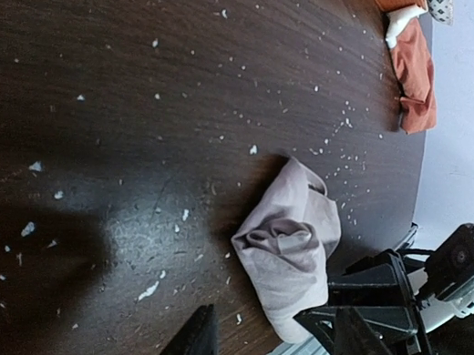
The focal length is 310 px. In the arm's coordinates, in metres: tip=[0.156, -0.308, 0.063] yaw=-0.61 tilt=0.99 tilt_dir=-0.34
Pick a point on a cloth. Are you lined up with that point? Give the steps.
Cloth: at (283, 243)
Going straight down, the gripper lands at: (173, 267)
Offset right in the picture ≈ 0.052 m
Offset up in the picture ≈ -0.001 m
Picture right, in the arm's axes = (cos(yaw), sin(yaw)) = (cos(-0.61), sin(-0.61)) = (0.820, -0.573)
Picture up, in the arm's axes = (-sin(yaw), cos(yaw)) = (0.573, 0.820)
Move = offset right * picture right + offset up * picture up = 0.052 * (0.820, -0.573) + (-0.001) * (0.573, 0.820) = (0.042, -0.031) m
Target = tip + move = (0.156, -0.308) + (0.042, -0.031) = (0.198, -0.339) m
Length of the move = sqrt(0.042^2 + (-0.031)^2) = 0.052 m
Lined up (within 0.02 m)? 0.052 >= 0.02, so no
